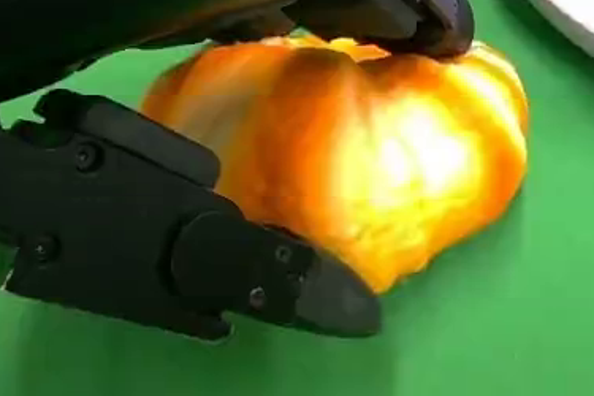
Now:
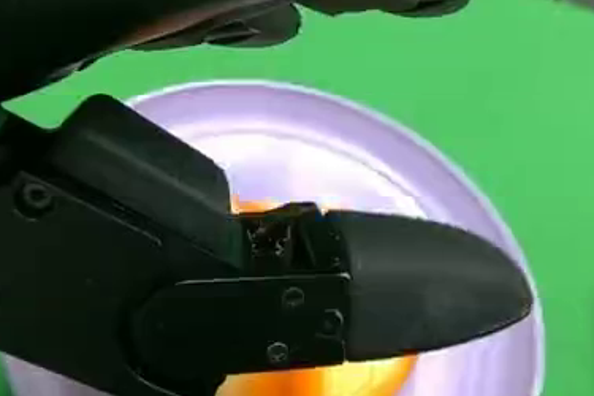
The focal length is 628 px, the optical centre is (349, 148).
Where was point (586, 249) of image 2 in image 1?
out of view
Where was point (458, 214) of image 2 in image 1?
out of view
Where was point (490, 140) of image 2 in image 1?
out of view
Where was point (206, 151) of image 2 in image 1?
out of view
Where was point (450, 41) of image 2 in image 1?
out of view
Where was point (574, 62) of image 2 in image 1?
out of view
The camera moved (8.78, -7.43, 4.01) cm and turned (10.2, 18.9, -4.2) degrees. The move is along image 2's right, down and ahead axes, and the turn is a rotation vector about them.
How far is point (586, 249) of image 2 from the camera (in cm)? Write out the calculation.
Same point in image 1: out of view, so can't triangulate
Estimated depth ≈ 31.9 cm
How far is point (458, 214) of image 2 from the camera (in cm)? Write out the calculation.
Same point in image 1: out of view, so can't triangulate
Estimated depth ≈ 28.4 cm
